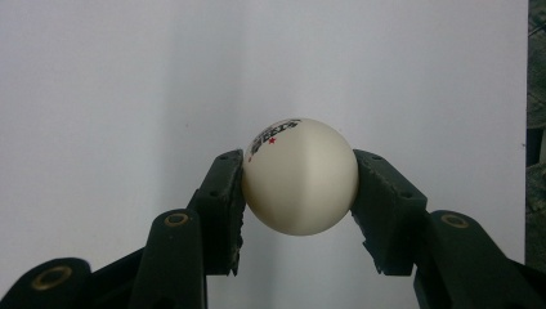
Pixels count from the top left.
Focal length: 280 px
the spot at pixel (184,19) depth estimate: 24.2 cm
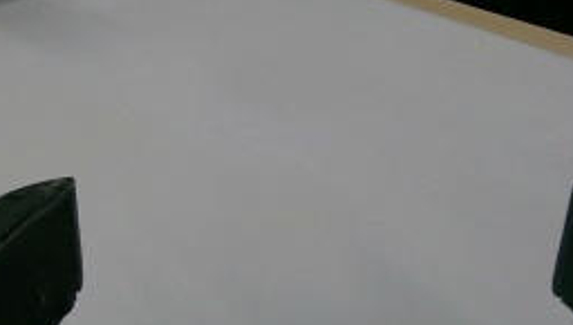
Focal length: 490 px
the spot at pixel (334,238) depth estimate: 22.0 cm
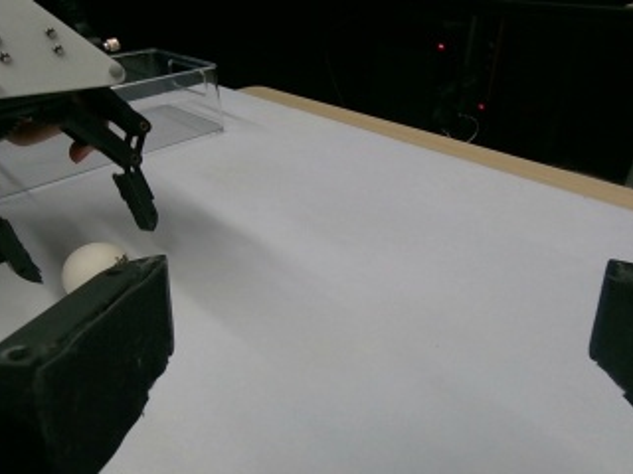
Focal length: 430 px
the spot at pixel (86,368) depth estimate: 6.3 cm
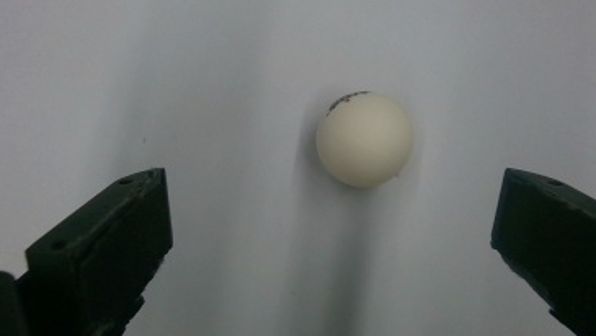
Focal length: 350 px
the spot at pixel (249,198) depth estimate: 17.1 cm
